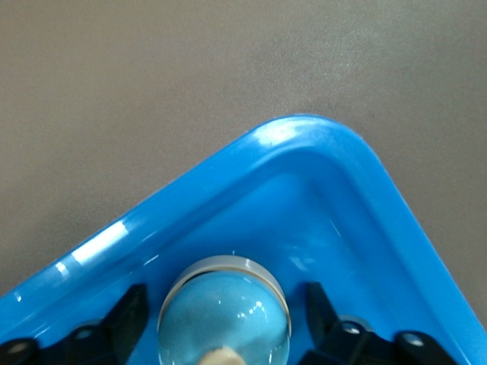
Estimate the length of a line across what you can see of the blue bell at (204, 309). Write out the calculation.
Actual span ≈ 5.8 cm
Opposite edges: (160, 309), (288, 309)
Apparent span = 288 - 160 = 128 px
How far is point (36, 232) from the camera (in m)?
0.148
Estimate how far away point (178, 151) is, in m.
0.147
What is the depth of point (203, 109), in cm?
14.6
